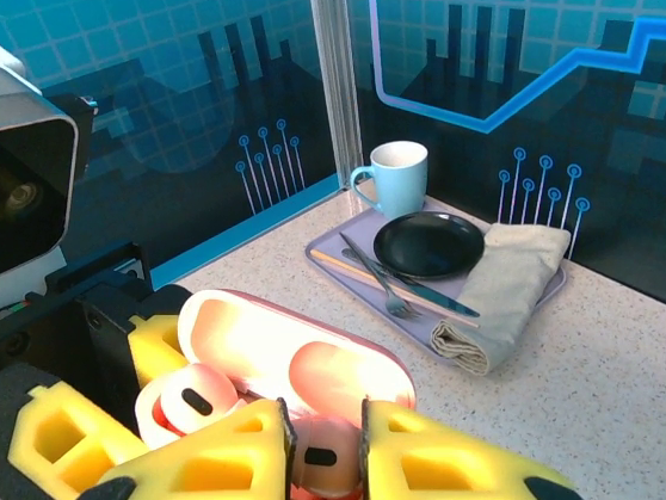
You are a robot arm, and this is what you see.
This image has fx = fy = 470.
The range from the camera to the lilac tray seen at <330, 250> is twenty-eight inches.
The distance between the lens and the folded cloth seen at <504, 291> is twenty-two inches.
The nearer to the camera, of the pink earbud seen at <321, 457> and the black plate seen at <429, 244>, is the pink earbud.
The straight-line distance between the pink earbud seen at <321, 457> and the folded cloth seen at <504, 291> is twenty inches.
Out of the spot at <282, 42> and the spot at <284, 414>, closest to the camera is the spot at <284, 414>.
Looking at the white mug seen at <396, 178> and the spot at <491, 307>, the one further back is the white mug seen at <396, 178>.
